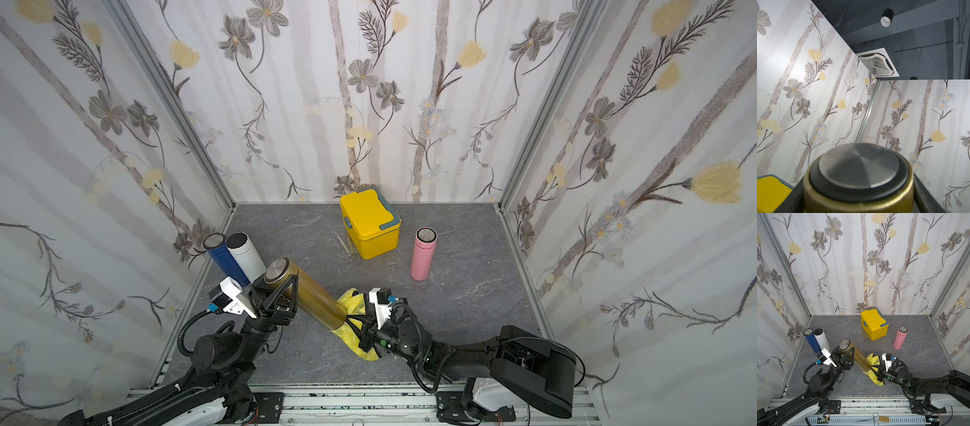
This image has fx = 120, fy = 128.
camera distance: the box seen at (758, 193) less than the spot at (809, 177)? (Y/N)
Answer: N
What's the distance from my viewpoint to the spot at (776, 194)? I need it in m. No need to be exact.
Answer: approx. 0.38 metres
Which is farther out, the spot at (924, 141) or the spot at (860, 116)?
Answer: the spot at (860, 116)
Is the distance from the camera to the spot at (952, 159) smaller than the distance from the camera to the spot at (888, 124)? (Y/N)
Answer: Y
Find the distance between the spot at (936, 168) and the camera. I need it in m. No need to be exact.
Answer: approx. 0.70 metres
